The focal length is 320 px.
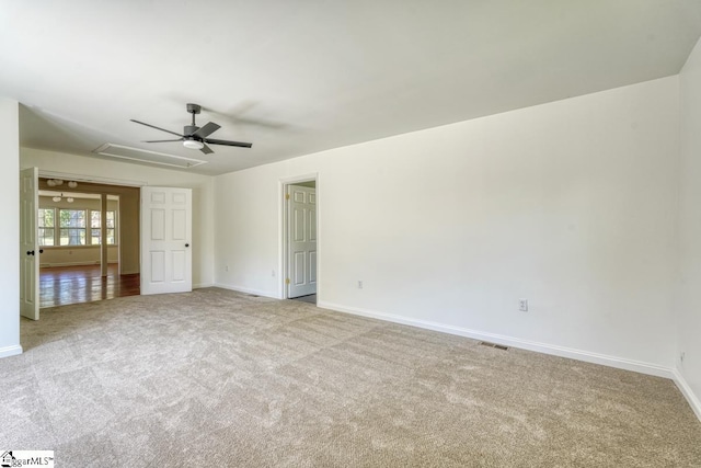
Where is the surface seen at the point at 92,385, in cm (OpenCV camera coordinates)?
(-201, 118, 249)

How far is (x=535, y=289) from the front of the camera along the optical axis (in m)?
3.22

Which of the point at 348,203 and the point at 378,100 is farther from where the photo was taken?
the point at 348,203

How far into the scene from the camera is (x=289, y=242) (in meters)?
5.75

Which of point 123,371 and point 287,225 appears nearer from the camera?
point 123,371

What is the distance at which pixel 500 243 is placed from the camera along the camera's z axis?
3.43 meters

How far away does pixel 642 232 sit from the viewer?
107 inches

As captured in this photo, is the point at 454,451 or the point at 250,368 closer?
the point at 454,451

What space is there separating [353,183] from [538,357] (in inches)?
121

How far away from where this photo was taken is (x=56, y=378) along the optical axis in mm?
2594

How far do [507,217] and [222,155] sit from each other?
14.2 ft

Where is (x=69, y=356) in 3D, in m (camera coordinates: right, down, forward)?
(-2.69, 1.17, 3.06)

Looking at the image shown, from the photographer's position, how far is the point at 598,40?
212 cm

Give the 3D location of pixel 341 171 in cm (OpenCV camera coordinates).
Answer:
(-14, -95, 484)

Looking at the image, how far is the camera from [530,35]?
6.84 feet

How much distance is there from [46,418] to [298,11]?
2958mm

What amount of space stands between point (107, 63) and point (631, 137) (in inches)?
170

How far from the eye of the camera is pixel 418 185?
159 inches

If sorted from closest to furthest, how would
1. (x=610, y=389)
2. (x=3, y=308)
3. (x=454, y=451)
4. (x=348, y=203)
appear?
(x=454, y=451) < (x=610, y=389) < (x=3, y=308) < (x=348, y=203)

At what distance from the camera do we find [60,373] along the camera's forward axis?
270 cm

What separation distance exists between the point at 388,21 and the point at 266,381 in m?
2.71

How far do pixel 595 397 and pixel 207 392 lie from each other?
2.85m

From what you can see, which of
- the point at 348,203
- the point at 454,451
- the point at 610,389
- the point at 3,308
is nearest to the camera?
the point at 454,451
